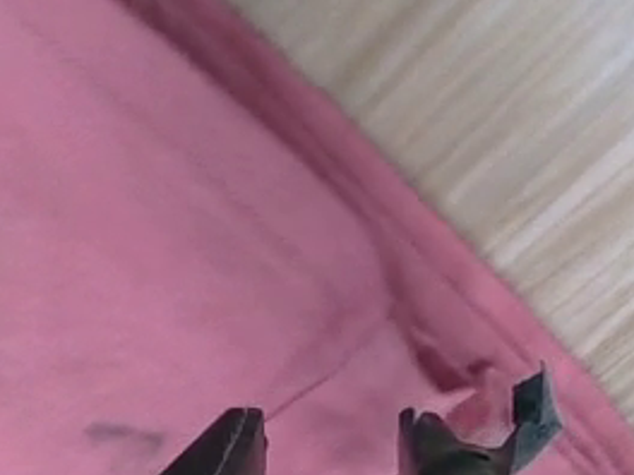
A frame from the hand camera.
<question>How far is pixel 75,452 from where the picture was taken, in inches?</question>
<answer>Around 8.3 inches</answer>
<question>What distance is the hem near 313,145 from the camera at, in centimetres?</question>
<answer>Around 17.8 centimetres</answer>
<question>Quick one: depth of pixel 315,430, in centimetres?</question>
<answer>Around 19.9 centimetres</answer>
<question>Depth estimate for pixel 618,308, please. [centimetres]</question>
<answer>Around 17.8 centimetres</answer>
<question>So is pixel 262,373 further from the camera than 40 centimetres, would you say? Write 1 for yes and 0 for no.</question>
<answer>0</answer>
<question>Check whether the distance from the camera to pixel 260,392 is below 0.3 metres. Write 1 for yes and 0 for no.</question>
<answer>1</answer>
